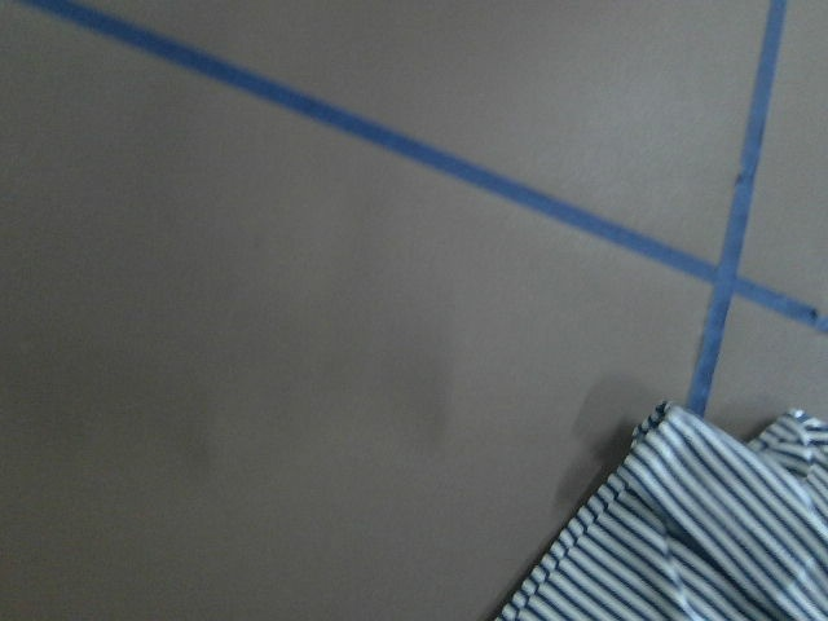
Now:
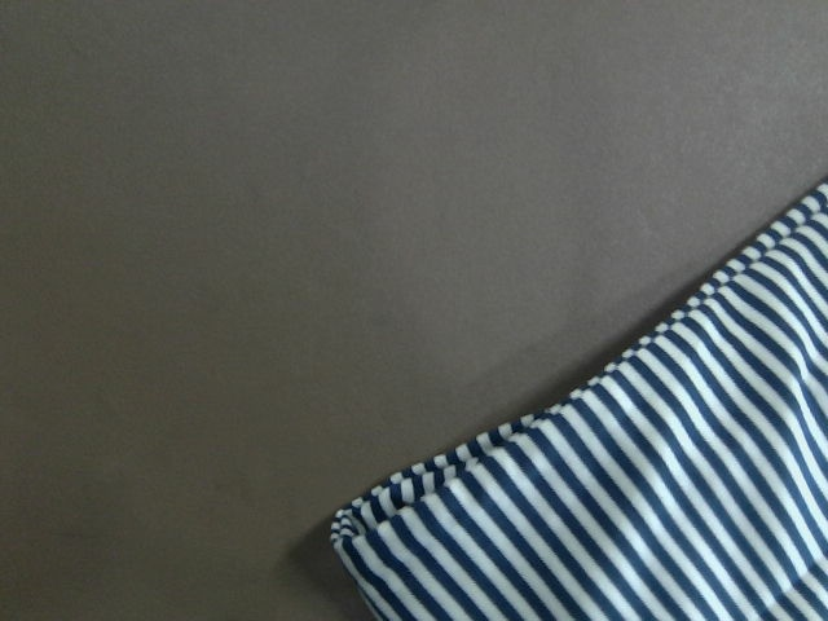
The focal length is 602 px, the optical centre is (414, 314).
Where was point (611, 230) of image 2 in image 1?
out of view
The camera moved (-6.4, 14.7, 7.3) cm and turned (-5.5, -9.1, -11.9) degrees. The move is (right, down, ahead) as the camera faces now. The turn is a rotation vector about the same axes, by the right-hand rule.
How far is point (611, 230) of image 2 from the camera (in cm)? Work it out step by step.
In image 1: out of view, so can't triangulate
Depth by eye ≈ 17.4 cm
